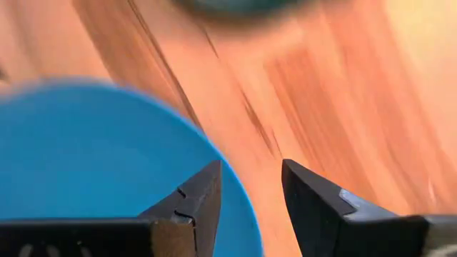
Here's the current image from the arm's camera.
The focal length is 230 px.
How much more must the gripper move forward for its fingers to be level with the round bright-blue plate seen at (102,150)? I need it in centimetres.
5.4 cm
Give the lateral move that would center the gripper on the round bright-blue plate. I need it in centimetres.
left by 10.4 cm
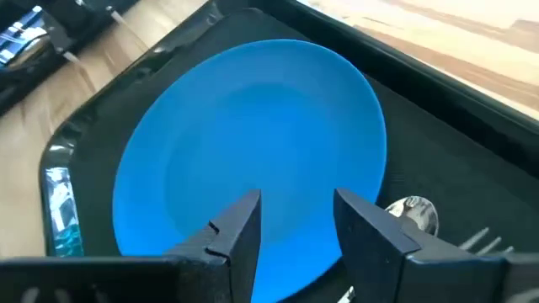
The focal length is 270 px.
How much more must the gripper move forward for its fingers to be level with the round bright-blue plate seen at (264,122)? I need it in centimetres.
15.5 cm
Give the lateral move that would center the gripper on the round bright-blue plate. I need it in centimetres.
left by 2.0 cm
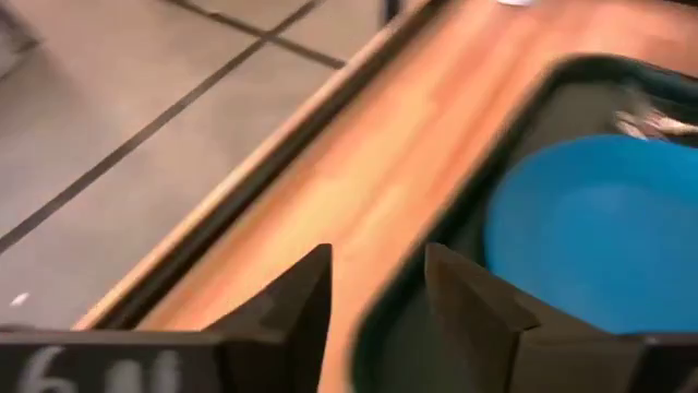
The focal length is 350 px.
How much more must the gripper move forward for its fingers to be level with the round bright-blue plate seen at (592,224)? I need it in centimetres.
17.7 cm
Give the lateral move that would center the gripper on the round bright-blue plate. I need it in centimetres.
right by 19.4 cm
